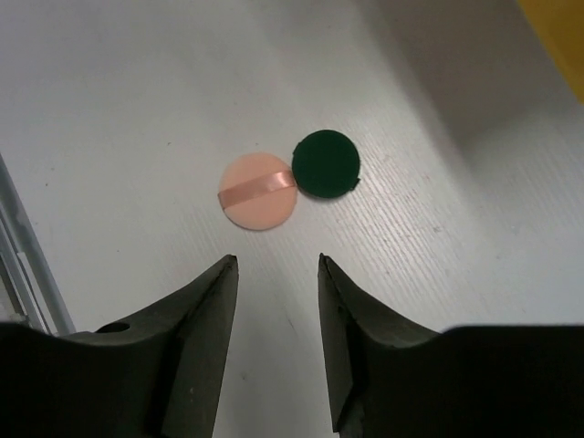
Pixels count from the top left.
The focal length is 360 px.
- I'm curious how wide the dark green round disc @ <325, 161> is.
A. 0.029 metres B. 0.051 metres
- B
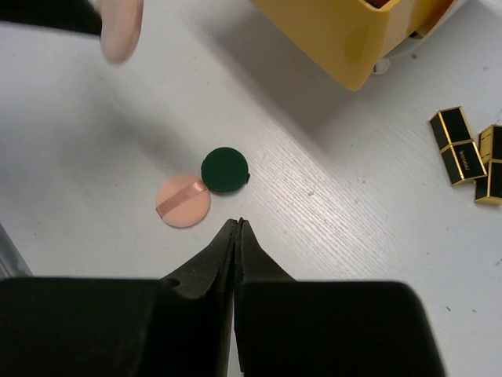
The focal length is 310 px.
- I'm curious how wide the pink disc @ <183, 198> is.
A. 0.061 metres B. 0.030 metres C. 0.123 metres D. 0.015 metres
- A
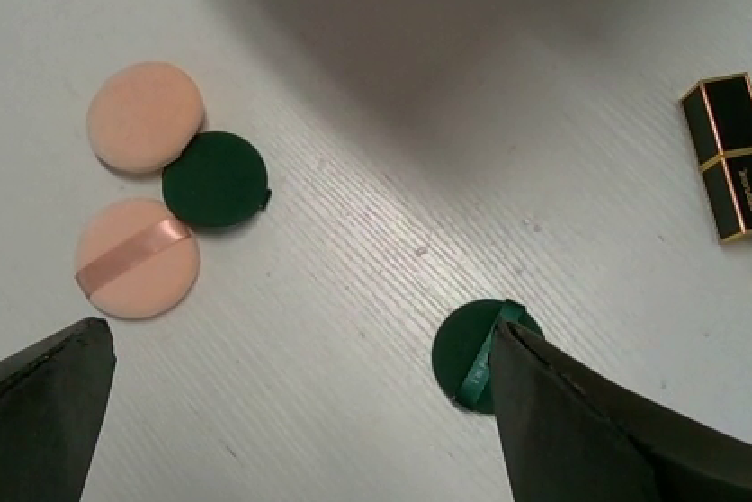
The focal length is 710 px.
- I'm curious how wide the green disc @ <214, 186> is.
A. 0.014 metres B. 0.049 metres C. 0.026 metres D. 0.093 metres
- B
